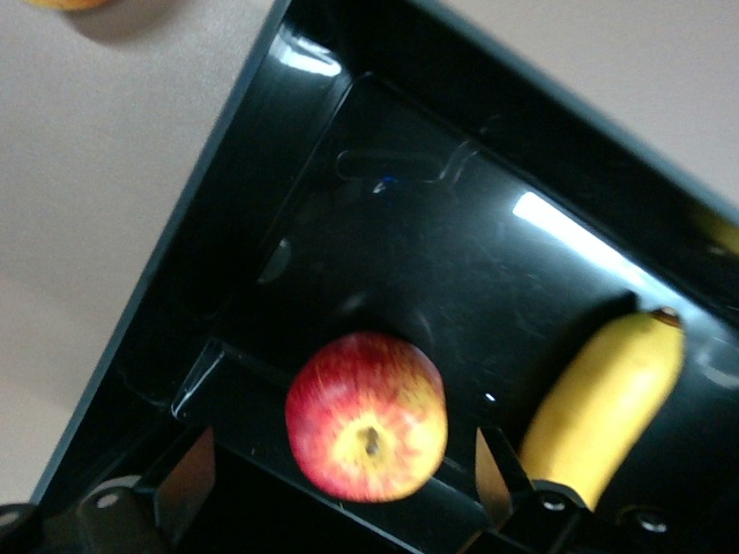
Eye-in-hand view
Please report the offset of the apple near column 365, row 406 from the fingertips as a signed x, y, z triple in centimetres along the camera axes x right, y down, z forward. (0.7, -1.2, 1.4)
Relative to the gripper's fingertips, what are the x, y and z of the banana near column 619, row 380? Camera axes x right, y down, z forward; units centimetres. (12.4, -1.7, 4.1)
